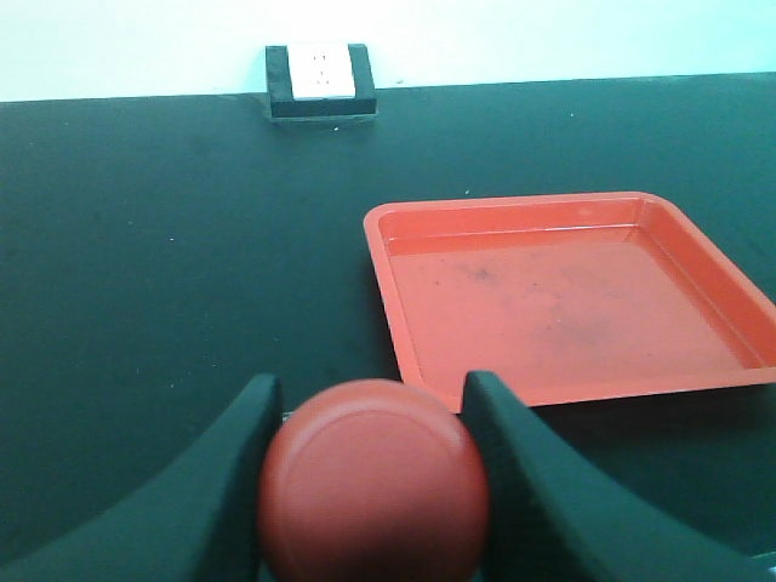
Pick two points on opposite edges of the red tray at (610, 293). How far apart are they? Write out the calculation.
Real span: about 32.8 cm
Edge pixels: (385, 309), (752, 284)
Span in the image = sqrt((752 - 385)^2 + (309 - 284)^2) = 368 px
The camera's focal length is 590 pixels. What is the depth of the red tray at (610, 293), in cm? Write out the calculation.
Depth = focal length * real span / span in the image = 590 * 32.8 / 368 = 52.6 cm
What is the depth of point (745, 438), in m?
0.442
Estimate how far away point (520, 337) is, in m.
0.508
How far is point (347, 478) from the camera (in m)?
0.079
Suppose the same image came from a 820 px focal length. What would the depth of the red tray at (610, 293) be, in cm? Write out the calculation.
Depth = focal length * real span / span in the image = 820 * 32.8 / 368 = 73.1 cm
